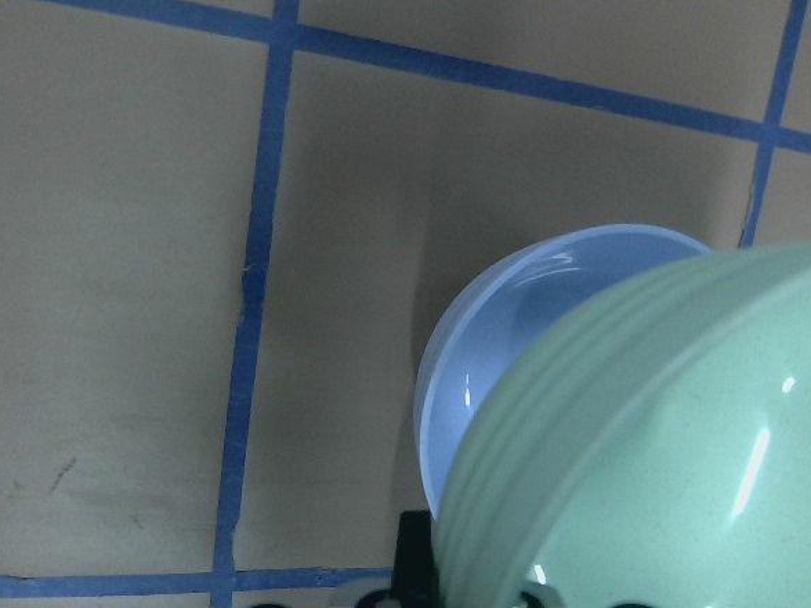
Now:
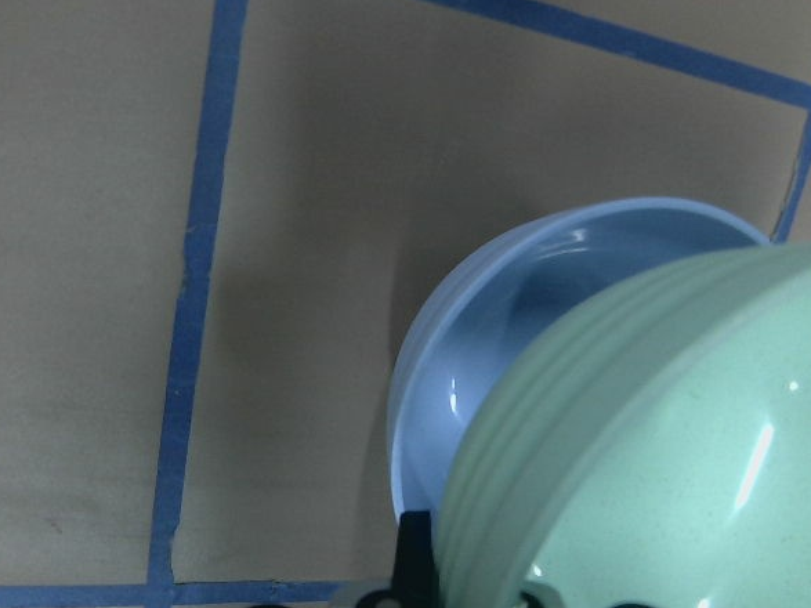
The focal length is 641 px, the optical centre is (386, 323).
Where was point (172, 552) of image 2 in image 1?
[234, 543]
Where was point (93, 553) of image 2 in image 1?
[168, 545]
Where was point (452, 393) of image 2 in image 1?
[467, 397]
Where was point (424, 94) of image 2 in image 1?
[432, 150]
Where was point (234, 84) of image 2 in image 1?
[279, 150]
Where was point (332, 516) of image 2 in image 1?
[368, 508]
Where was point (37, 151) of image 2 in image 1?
[125, 210]
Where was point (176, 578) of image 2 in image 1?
[237, 566]
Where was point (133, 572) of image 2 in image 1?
[201, 562]
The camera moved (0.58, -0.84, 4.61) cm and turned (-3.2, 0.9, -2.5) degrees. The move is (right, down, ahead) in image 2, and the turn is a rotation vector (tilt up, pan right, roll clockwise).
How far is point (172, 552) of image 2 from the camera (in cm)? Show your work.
Same point in image 1: (234, 543)
Lens distortion: small
Corrected for the turn = (234, 543) rotated by (3.2, -0.9, 2.5) degrees = (217, 498)
Disparity in y = 498 − 552 = -54 px
Pixels from centre = 498 − 323 = 175 px
Depth = (focal length × move down − pixels from centre × move ahead) / disparity = (641 × (-0.84) − 175 × 4.61) / (-54) = (-538.44 − 806.75) / (-54) = -1345.19 / (-54) = 24.9 cm
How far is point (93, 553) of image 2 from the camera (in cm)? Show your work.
Same point in image 1: (168, 545)
Lens distortion: small
Corrected for the turn = (168, 545) rotated by (3.2, -0.9, 2.5) degrees = (152, 497)
Disparity in x = 152 − 93 = 59 px
Pixels from centre = 152 − 386 = -234 px
Depth = (focal length × move right − pixels from centre × move ahead) / disparity = (641 × 0.58 − (-234) × 4.61) / 59 = (371.78 − (-1078.74)) / 59 = 1450.52 / 59 = 24.6 cm
